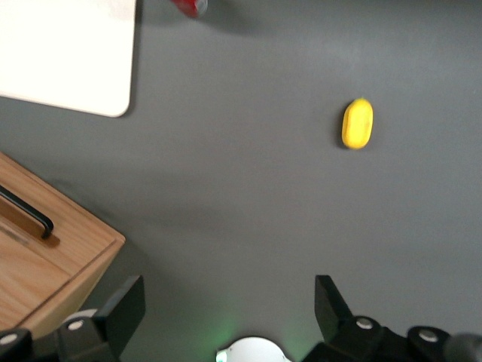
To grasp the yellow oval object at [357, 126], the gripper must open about 4.6 centimeters.
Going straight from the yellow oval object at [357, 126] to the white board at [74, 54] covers 52.1 centimeters.
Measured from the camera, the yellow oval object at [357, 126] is 48.6 centimeters away.
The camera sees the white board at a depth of 52.5 centimeters.
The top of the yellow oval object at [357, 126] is 5.2 centimeters above the table.
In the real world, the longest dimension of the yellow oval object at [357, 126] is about 8.3 centimeters.
